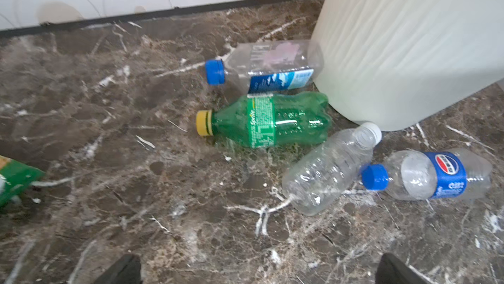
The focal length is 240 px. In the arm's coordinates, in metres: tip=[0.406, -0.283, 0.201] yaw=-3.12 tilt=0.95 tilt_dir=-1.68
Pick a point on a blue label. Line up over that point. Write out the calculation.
Blue label: at (451, 173)
Spot straight below the gripper: (222, 266)
Gap right in the image ≈ 0.266 m
Gap up in the image ≈ 0.091 m
Image right, in the arm's axes = (cos(yaw), sin(yaw)) = (cos(-3.12), sin(-3.12)) = (-1.000, -0.022)
Image up, in the arm's axes = (-sin(yaw), cos(yaw)) = (0.022, -1.000)
Move = gap right × image right + gap up × image up = 0.266 × (-1.000, -0.022) + 0.091 × (0.022, -1.000) = (-0.264, -0.097) m
Target = tip + move = (0.406, -0.283) + (-0.264, -0.097) = (0.142, -0.380) m
Distance to move = √((-0.264)² + (-0.097)²) = 0.281 m
Lined up before moving (within 0.02 m)? 0.281 ≥ 0.02, so no
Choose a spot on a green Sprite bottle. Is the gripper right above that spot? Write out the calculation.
Green Sprite bottle: at (263, 120)
Spot straight below the gripper: (222, 266)
Gap right in the image ≈ 0.033 m
Gap up in the image ≈ 0.138 m
Image right, in the arm's axes = (cos(yaw), sin(yaw)) = (cos(-3.12), sin(-3.12)) = (-1.000, -0.022)
Image up, in the arm's axes = (-sin(yaw), cos(yaw)) = (0.022, -1.000)
Move = gap right × image right + gap up × image up = 0.033 × (-1.000, -0.022) + 0.138 × (0.022, -1.000) = (-0.030, -0.139) m
Target = tip + move = (0.406, -0.283) + (-0.030, -0.139) = (0.376, -0.422) m
Distance to move = √((-0.030)² + (-0.139)²) = 0.142 m
Lined up (within 0.02 m)? 0.142 ≥ 0.02, so no
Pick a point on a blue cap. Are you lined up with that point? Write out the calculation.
Blue cap: at (374, 175)
Spot straight below the gripper: (222, 266)
Gap right in the image ≈ 0.176 m
Gap up in the image ≈ 0.092 m
Image right, in the arm's axes = (cos(yaw), sin(yaw)) = (cos(-3.12), sin(-3.12)) = (-1.000, -0.022)
Image up, in the arm's axes = (-sin(yaw), cos(yaw)) = (0.022, -1.000)
Move = gap right × image right + gap up × image up = 0.176 × (-1.000, -0.022) + 0.092 × (0.022, -1.000) = (-0.174, -0.096) m
Target = tip + move = (0.406, -0.283) + (-0.174, -0.096) = (0.232, -0.379) m
Distance to move = √((-0.174)² + (-0.096)²) = 0.199 m
Lined up (within 0.02 m)? 0.199 ≥ 0.02, so no
